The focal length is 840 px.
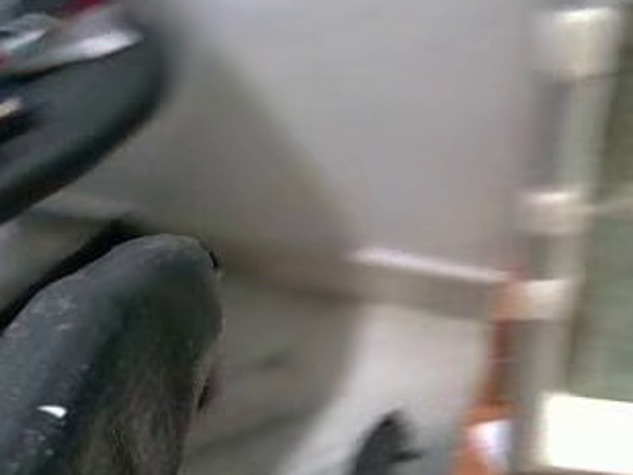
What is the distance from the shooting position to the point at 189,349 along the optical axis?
96 mm

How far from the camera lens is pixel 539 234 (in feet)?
1.828

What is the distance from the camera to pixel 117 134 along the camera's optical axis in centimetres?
84.5

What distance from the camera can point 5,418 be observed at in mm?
64

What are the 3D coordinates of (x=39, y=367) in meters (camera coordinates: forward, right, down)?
(0.069, -0.022, 0.010)

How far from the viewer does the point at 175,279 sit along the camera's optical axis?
0.301 feet

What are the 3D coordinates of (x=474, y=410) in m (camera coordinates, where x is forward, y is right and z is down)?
(0.833, 0.160, 0.177)

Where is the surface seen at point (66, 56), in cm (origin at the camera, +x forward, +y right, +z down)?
(85.1, -24.3, -17.8)

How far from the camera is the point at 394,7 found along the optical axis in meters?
0.953

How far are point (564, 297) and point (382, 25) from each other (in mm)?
495

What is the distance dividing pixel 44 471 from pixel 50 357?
0.033 feet

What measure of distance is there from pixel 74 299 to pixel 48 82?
0.807m

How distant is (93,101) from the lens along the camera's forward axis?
2.738 feet

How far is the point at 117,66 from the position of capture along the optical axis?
0.861m

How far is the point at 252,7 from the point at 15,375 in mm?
994

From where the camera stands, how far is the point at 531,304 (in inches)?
23.50

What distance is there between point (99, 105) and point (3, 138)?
0.324 feet

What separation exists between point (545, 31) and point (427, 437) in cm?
65.5
